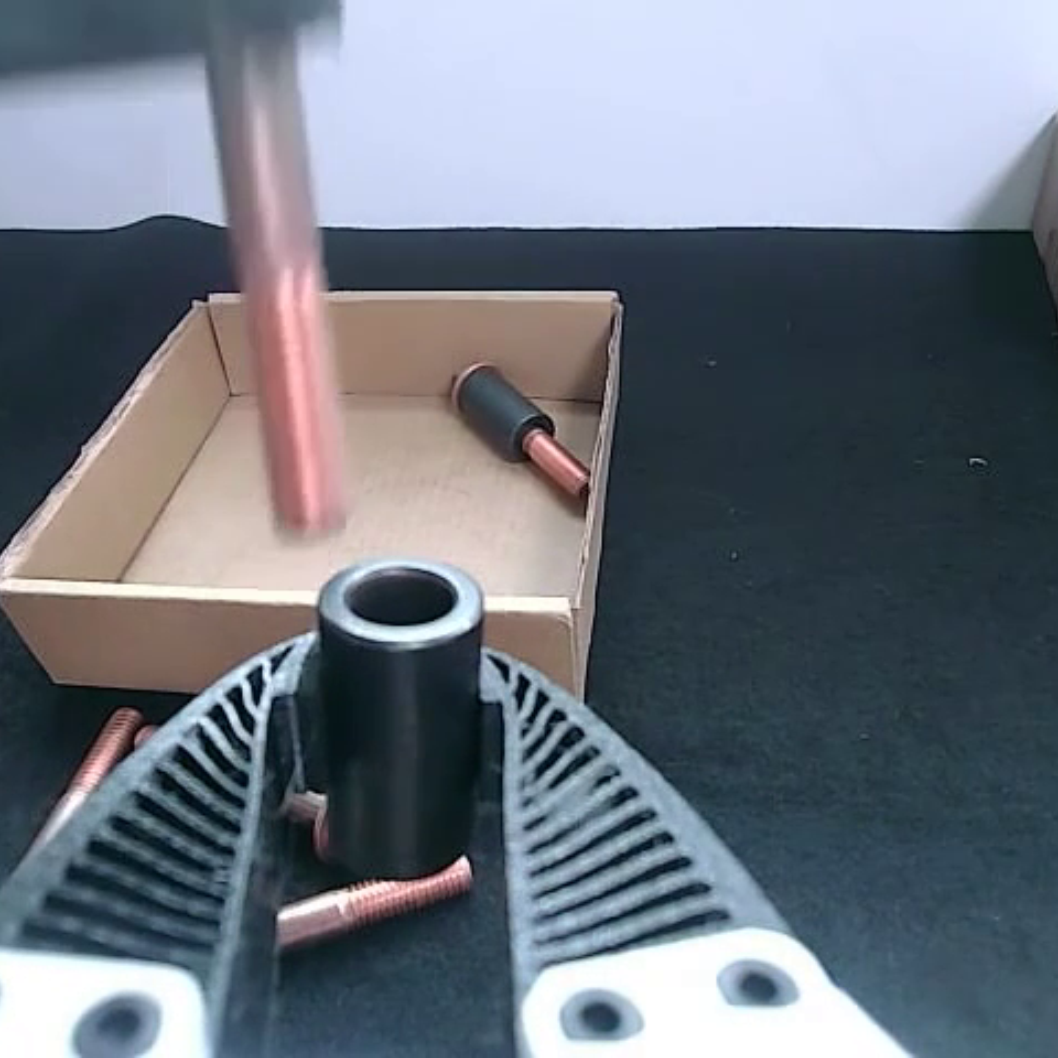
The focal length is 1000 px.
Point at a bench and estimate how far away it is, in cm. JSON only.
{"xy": [829, 660], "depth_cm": 27.2}
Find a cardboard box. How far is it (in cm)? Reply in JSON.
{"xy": [292, 602], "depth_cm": 24.8}
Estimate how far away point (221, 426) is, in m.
0.384
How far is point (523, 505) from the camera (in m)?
0.328
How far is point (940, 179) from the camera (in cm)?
43.2
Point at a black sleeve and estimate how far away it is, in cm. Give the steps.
Location: (397, 739)
Edges: (401, 560), (401, 878)
Size in the image = 878 - 560 = 318 px
True size ≈ 3.9 cm
Distance from the camera = focal length × true size / size in the image = 1000 × 3.9 / 318 = 12.3 cm
